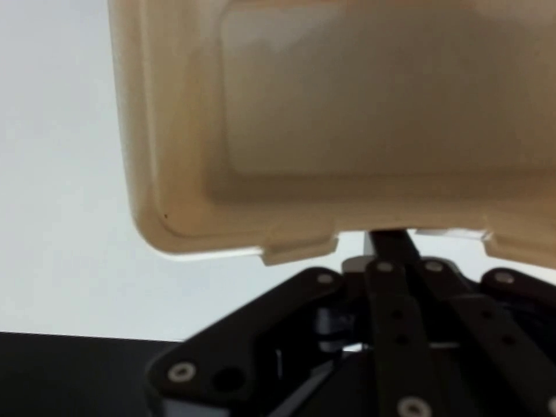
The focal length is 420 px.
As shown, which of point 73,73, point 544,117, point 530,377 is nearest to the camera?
point 530,377

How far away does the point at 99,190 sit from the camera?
0.247m

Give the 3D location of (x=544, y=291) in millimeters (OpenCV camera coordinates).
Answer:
(72, 22, 110)

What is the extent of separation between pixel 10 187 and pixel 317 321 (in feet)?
0.730

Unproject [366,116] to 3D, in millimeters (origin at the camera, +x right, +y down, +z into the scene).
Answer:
(43, -44, 203)

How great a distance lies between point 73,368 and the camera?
284mm

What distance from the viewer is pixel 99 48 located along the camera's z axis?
22.5 centimetres

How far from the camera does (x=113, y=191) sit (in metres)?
0.245

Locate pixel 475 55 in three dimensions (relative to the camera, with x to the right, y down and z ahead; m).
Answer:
(0.091, -0.071, 0.191)

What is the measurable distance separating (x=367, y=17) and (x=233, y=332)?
0.158 meters

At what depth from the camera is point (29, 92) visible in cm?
24.0

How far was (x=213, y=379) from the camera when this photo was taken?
86 millimetres

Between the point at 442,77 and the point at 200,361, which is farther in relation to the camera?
the point at 442,77

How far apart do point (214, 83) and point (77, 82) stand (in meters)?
0.080

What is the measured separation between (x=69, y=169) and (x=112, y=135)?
3.4 centimetres

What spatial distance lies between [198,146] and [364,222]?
94mm

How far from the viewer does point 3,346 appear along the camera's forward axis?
0.292m

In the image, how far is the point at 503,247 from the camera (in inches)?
6.05

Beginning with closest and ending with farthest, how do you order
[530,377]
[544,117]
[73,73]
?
[530,377]
[544,117]
[73,73]

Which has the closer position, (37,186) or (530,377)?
(530,377)

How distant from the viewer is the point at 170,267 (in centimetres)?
25.0

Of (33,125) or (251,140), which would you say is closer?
(251,140)

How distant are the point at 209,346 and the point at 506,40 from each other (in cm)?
18.5
